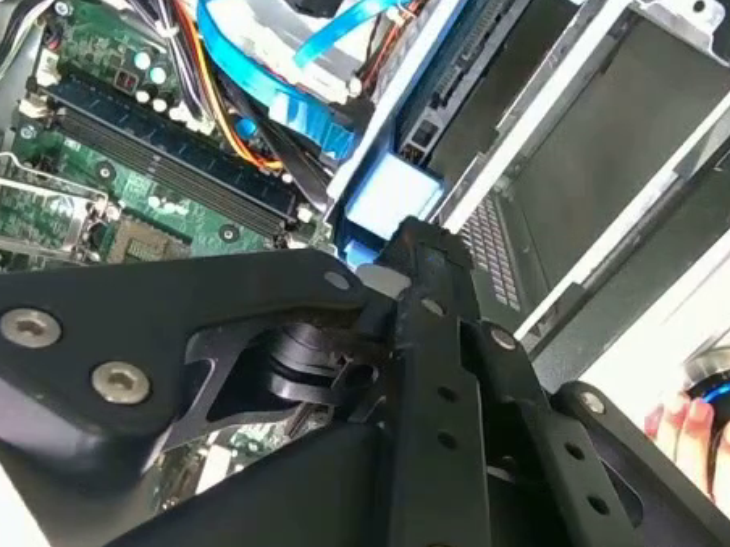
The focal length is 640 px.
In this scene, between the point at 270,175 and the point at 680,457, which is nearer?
the point at 270,175

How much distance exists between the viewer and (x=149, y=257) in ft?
1.31

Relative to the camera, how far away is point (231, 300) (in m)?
0.09

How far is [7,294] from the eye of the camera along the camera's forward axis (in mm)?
75

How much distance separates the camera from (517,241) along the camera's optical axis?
12.11 inches

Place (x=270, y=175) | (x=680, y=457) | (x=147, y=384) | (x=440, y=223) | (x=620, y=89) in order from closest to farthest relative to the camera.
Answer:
(x=147, y=384) → (x=440, y=223) → (x=620, y=89) → (x=270, y=175) → (x=680, y=457)

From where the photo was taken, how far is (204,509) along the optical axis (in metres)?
0.07

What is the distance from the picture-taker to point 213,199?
35.8cm

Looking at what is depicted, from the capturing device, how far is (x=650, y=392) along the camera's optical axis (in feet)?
1.47

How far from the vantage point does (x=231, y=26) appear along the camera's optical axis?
333 millimetres

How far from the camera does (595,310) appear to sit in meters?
0.20

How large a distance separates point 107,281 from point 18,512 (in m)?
0.03

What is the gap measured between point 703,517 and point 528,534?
0.03 m

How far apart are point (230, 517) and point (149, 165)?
1.024 ft

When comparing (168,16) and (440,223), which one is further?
(168,16)

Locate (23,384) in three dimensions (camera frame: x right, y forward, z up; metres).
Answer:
(-0.034, 0.065, -0.011)

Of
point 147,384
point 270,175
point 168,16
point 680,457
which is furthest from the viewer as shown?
point 680,457

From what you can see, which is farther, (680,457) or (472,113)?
(680,457)

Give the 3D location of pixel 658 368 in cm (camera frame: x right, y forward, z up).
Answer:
(20.4, 43.6, -6.6)

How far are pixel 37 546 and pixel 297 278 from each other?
0.06 meters

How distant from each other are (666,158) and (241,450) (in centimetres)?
37.1

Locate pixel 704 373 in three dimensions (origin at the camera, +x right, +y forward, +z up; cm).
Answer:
(22.6, 41.6, -6.7)

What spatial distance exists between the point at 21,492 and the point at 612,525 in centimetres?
6.9
